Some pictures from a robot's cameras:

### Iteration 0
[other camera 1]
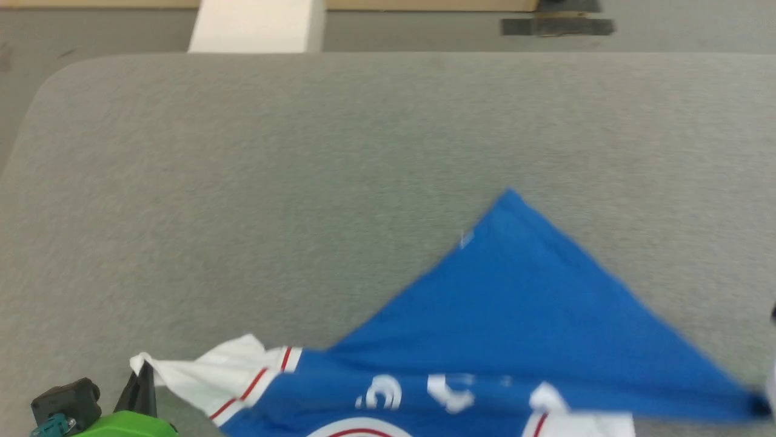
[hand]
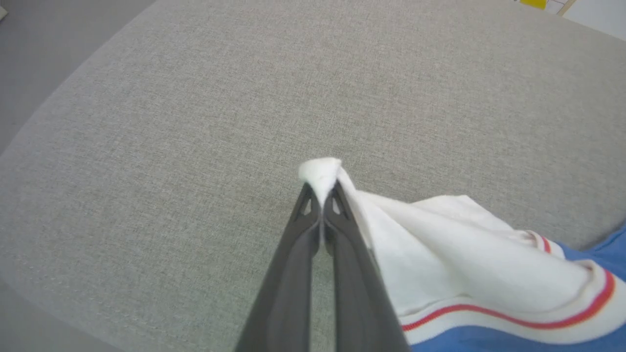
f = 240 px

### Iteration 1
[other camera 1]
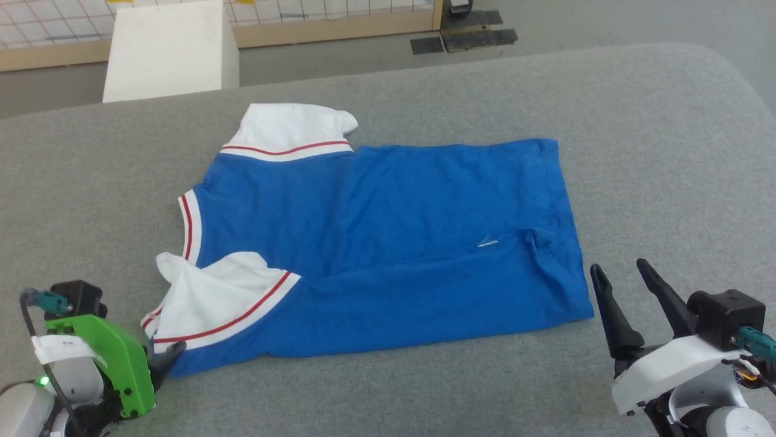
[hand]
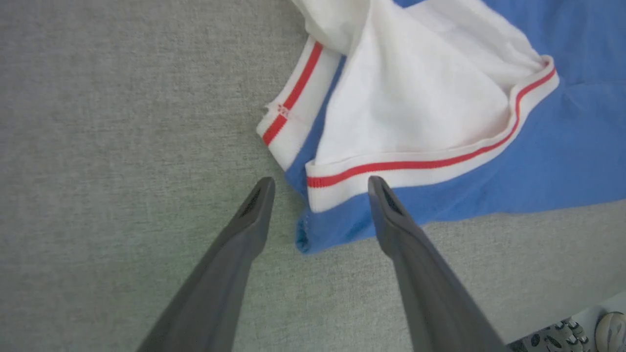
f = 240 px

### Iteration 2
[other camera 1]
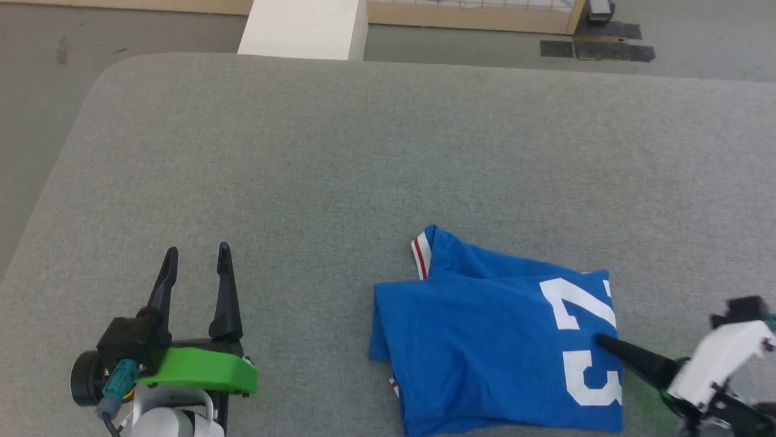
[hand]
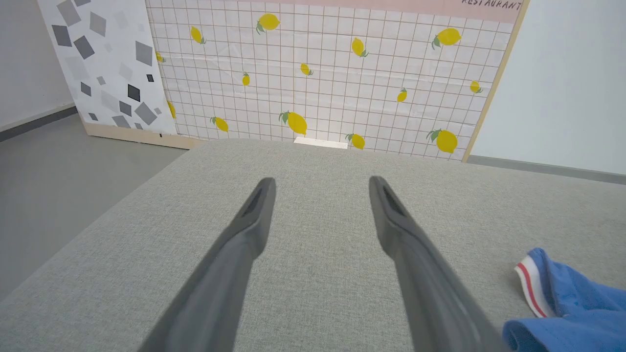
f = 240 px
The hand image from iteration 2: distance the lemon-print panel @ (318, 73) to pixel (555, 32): 788 mm
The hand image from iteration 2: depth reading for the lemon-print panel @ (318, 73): 773 mm
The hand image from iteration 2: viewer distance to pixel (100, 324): 183 mm
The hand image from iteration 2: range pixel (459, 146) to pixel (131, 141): 1344 mm
